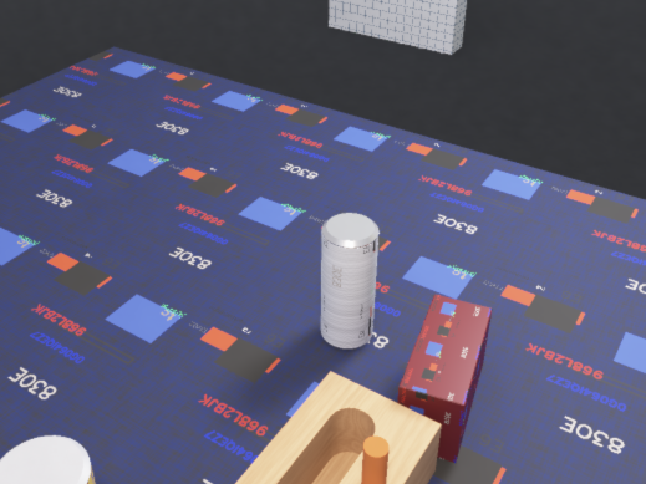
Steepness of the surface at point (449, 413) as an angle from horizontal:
90 deg
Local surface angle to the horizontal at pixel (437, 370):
0 deg
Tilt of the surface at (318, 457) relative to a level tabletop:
90 deg
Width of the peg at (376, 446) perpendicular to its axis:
2 cm
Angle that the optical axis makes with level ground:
37 deg
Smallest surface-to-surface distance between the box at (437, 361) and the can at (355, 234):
6 cm
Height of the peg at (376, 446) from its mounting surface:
4 cm
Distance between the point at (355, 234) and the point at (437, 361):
13 cm
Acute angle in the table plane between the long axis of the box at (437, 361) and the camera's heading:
20 deg
